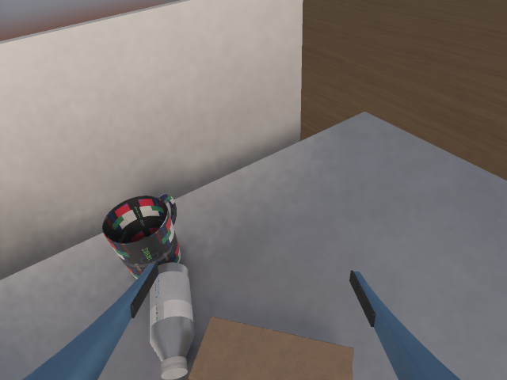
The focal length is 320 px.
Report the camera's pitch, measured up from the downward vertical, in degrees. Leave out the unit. 48
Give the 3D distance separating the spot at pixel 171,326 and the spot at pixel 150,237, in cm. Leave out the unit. 11.9
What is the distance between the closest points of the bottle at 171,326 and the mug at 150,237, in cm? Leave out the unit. 1.1
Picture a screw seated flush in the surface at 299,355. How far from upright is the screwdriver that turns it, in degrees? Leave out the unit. 0
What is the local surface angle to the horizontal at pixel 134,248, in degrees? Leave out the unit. 89
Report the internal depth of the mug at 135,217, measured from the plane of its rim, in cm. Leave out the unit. 9.9
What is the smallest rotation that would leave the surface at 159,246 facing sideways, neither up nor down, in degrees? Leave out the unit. 2
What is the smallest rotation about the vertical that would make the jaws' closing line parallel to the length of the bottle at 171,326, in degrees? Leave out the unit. 75
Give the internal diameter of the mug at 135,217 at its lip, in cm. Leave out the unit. 9.1
